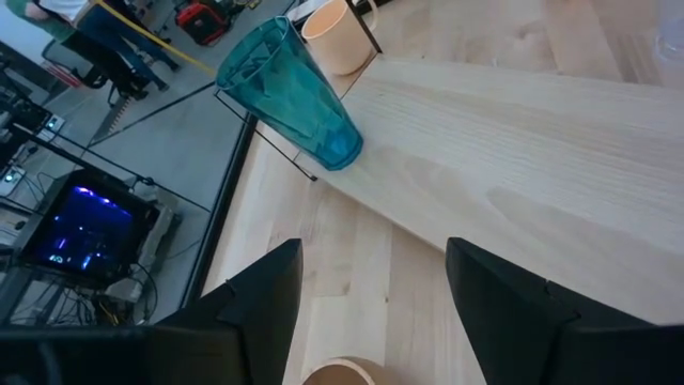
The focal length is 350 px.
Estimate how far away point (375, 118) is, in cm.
41.9
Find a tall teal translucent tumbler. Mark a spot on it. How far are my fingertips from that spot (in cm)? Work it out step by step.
Where the fingertips would meet: pixel (376, 256), depth ≈ 11.0 cm
Tall teal translucent tumbler: pixel (269, 76), depth ≈ 29.2 cm
Ahead = object depth - fingertip depth = 29.2 - 11.0 = 18.2 cm
Right of the fingertips ≈ -7.4 cm
Down from the fingertips ≈ -12.0 cm
Distance = √(ahead² + right² + down²) = √(18.2² + (-7.4)² + (-12.0)²) = 23.0 cm
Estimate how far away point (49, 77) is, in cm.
424.5
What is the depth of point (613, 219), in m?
0.232
